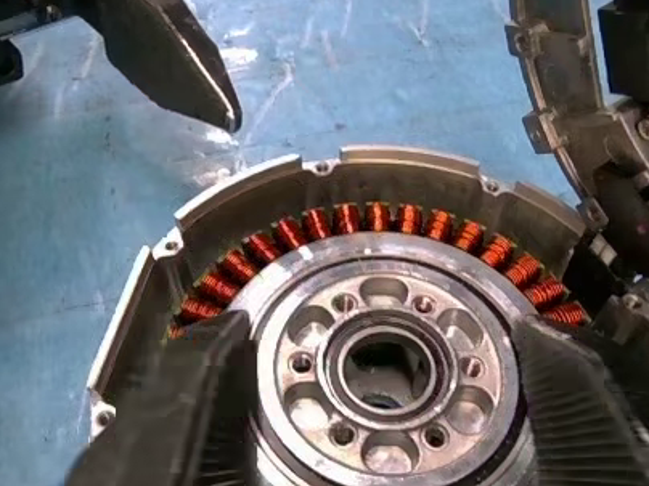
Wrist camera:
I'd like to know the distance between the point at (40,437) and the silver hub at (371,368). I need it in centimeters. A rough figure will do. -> 7 centimeters.
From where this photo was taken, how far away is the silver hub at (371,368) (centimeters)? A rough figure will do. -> 11 centimeters.
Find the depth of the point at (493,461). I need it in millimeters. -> 92 millimeters.
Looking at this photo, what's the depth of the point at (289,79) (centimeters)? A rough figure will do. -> 20 centimeters.
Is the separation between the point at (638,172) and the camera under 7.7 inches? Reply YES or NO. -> YES.
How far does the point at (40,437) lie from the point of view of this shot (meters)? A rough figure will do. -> 0.13 meters.
